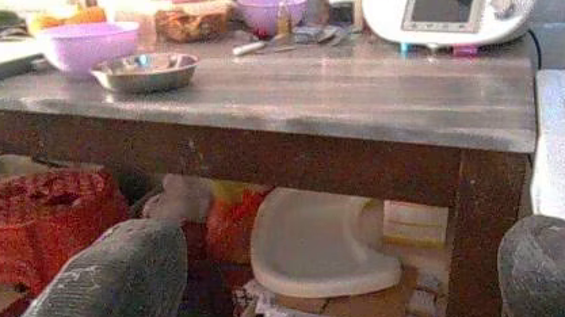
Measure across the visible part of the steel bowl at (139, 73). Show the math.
Real size ≈ 11.4 cm
Opposite edges: (97, 77), (194, 69)
Apparent size = sqrt((194 - 97)^2 + (77 - 69)^2) = 97 px
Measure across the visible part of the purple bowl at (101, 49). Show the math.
Real size ≈ 11.6 cm
Opposite edges: (44, 51), (136, 48)
Apparent size = sqrt((136 - 44)^2 + (51 - 48)^2) = 92 px
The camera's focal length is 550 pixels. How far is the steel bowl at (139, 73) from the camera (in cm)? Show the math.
Distance = focal length * real size / apparent size = 550 * 11.4 / 97 = 64.6 cm
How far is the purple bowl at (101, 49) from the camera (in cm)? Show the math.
Distance = focal length * real size / apparent size = 550 * 11.6 / 92 = 69.3 cm
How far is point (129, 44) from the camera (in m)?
0.747
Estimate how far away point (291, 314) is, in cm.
92.2
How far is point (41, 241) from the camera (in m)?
0.856
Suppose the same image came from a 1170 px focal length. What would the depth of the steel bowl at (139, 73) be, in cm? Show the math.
Distance = focal length * real size / apparent size = 1170 * 11.4 / 97 = 137.5 cm
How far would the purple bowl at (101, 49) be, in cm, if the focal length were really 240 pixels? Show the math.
Distance = focal length * real size / apparent size = 240 * 11.6 / 92 = 30.3 cm
